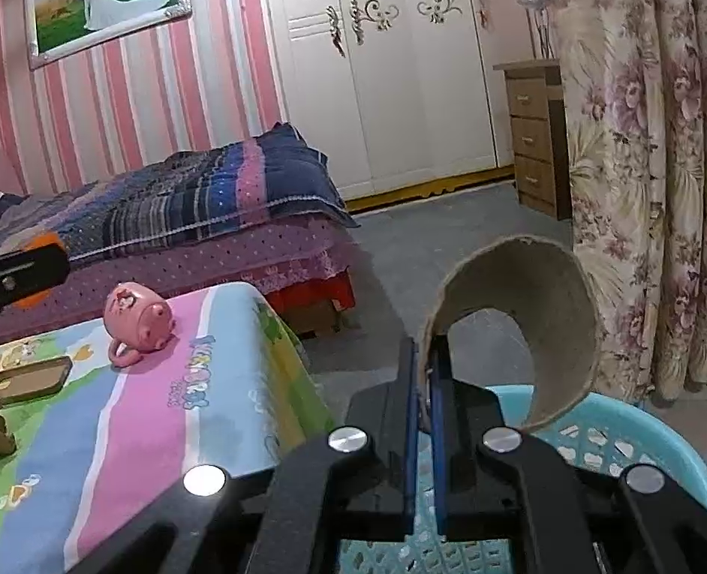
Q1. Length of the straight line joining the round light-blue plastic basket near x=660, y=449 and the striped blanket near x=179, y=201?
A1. 4.2 feet

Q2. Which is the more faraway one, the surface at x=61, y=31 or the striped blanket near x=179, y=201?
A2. The surface at x=61, y=31

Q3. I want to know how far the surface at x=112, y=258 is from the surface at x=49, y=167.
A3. 7.8 feet

